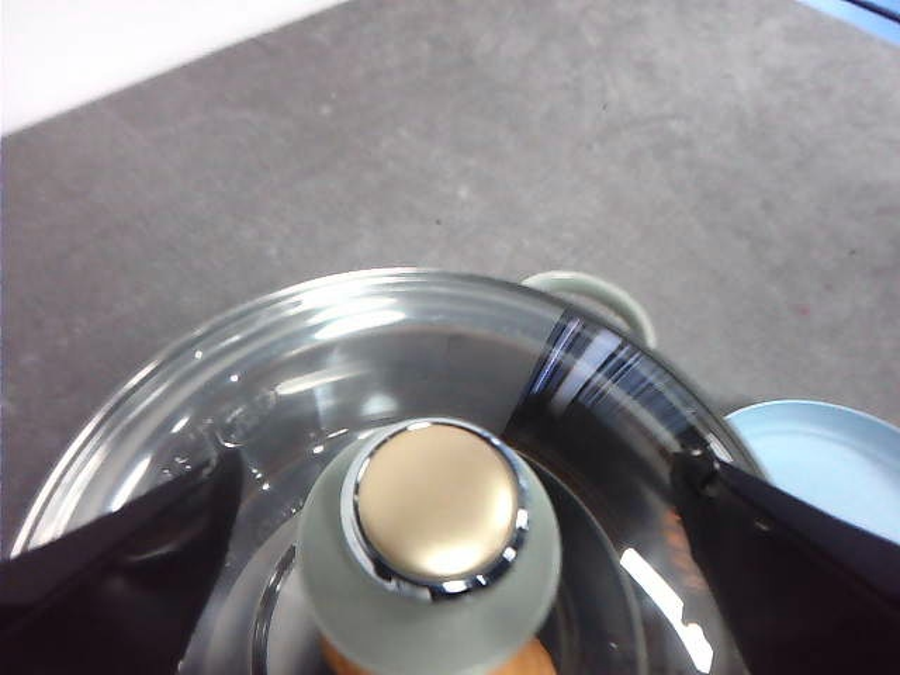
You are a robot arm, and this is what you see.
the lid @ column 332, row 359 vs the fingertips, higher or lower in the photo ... higher
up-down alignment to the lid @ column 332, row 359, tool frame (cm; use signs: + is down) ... 2.8
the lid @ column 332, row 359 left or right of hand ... left
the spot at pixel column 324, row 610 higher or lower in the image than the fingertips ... lower
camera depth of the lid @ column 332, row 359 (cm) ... 26.2
